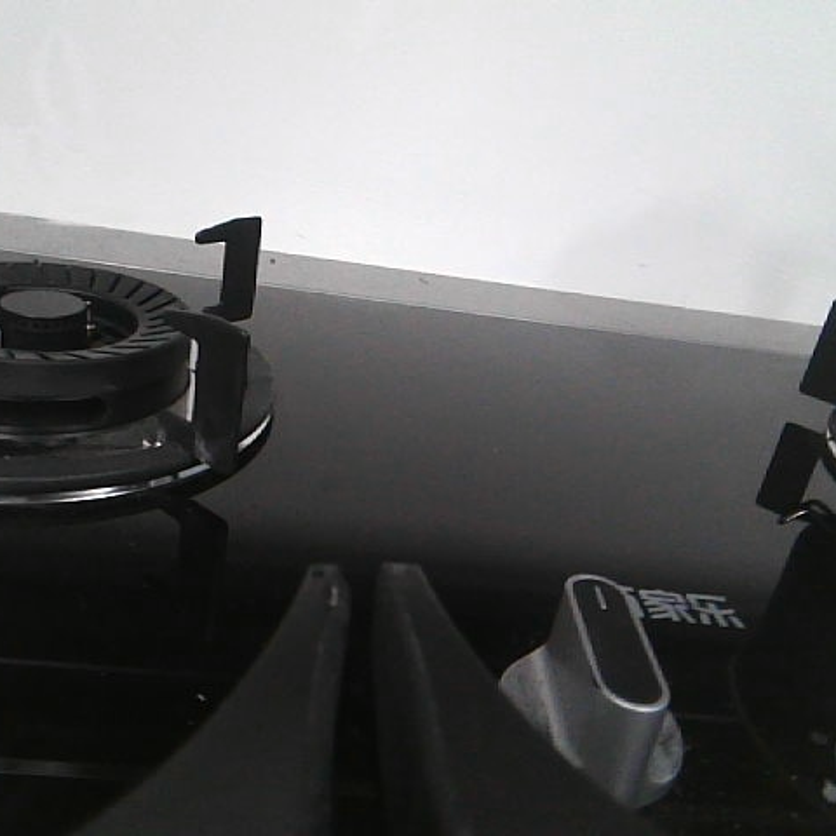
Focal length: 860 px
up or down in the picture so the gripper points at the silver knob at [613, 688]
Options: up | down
down
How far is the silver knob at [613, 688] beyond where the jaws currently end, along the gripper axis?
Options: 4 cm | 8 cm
4 cm
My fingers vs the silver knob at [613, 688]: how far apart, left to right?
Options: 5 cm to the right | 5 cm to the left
5 cm to the right
